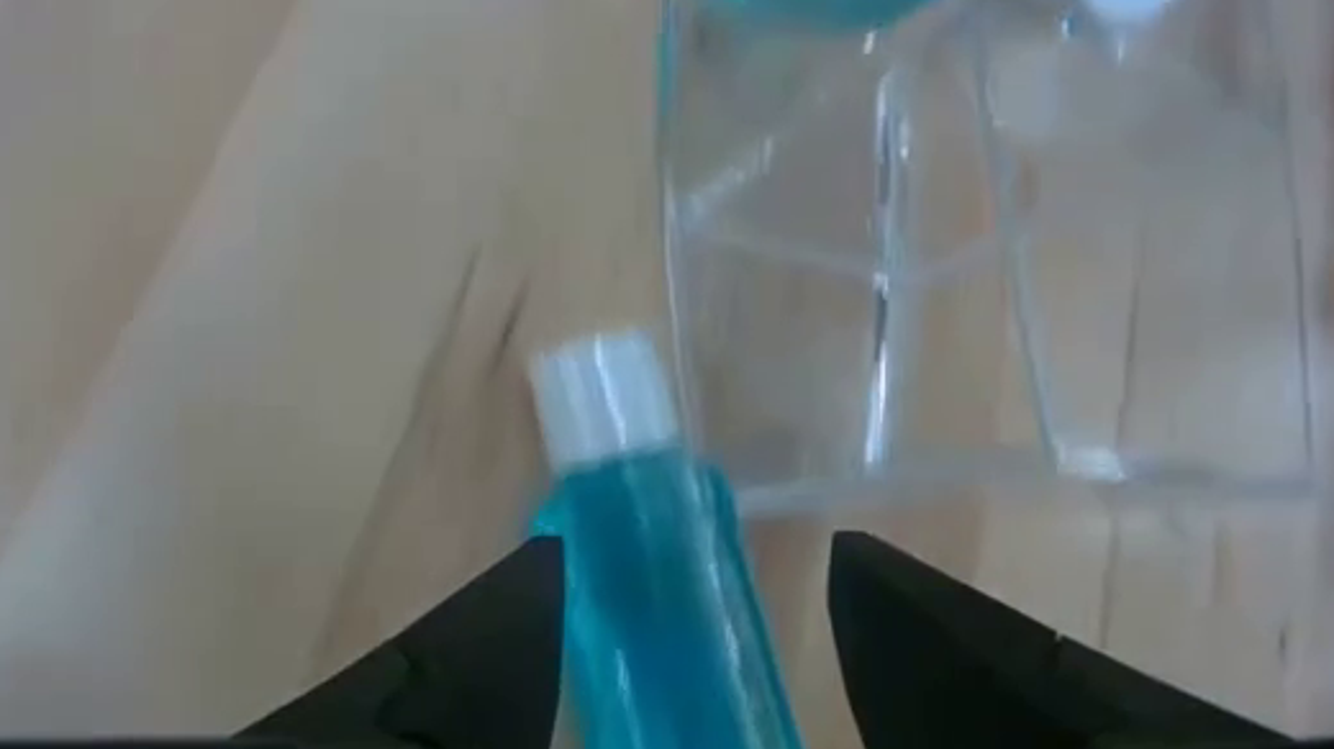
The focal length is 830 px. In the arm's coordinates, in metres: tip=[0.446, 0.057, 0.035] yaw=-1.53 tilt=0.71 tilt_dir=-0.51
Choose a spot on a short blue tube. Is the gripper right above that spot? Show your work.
Short blue tube: pixel (665, 657)
Where the gripper would land: (616, 578)
Gap right in the picture ≈ 0.008 m
Gap up in the picture ≈ -0.013 m
Picture right, in the arm's axes = (cos(yaw), sin(yaw)) = (cos(-1.53), sin(-1.53)) = (0.041, -0.999)
Picture up, in the arm's axes = (-sin(yaw), cos(yaw)) = (0.999, 0.041)
Move = gap right * picture right + gap up * picture up = 0.008 * (0.041, -0.999) + (-0.013) * (0.999, 0.041) = (-0.013, -0.009) m
Target = tip + move = (0.446, 0.057) + (-0.013, -0.009) = (0.433, 0.048) m
Length of the move = sqrt((-0.013)^2 + (-0.009)^2) = 0.016 m
Lined up (within 0.02 m)? 0.016 < 0.02, so yes
